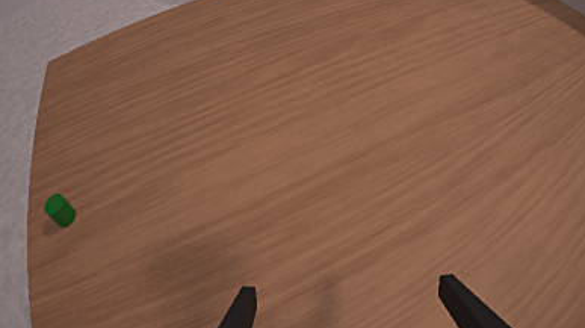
Horizontally, the cylinder near (60, 211) is offset from the gripper to the left.
The along-axis distance from the fingertips to the cylinder near (60, 211) works out to 0.154m.
